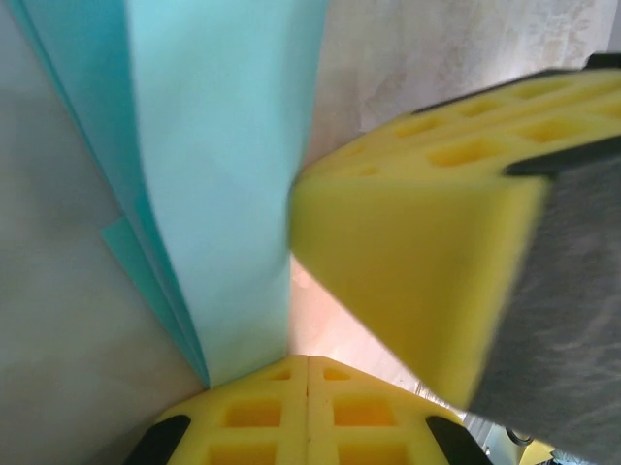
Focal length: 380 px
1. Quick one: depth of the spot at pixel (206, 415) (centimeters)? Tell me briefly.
Along the camera's viewing axis, the spot at pixel (206, 415) is 6.3 centimeters out.
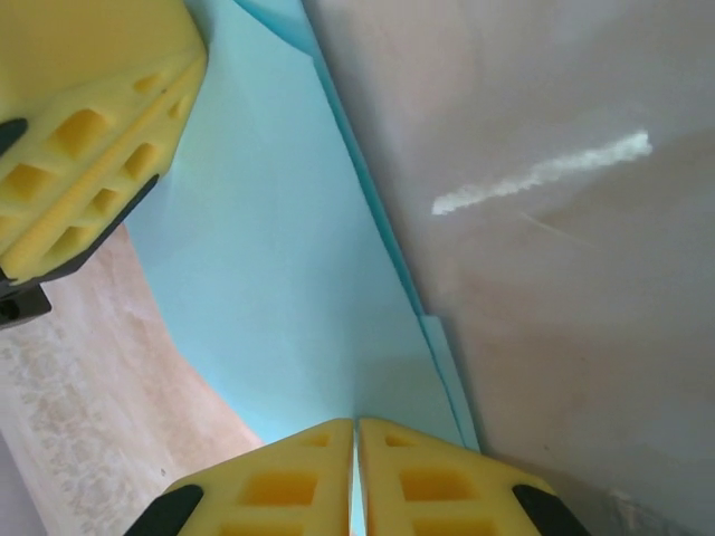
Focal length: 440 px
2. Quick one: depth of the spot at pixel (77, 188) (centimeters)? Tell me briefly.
Along the camera's viewing axis, the spot at pixel (77, 188) is 8.3 centimeters out.
